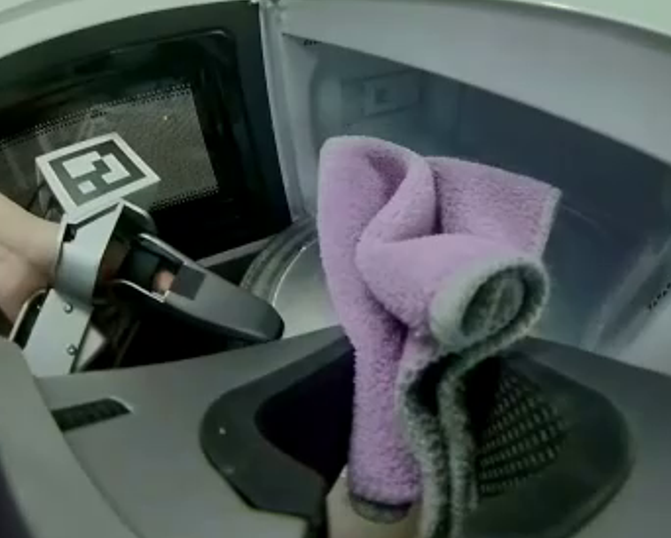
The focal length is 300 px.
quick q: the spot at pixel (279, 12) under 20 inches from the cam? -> yes
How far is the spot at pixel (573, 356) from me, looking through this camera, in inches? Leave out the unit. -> 2.5
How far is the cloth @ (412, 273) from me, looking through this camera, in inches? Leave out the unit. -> 2.9
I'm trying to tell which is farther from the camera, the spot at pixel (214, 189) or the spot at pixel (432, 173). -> spot at pixel (214, 189)
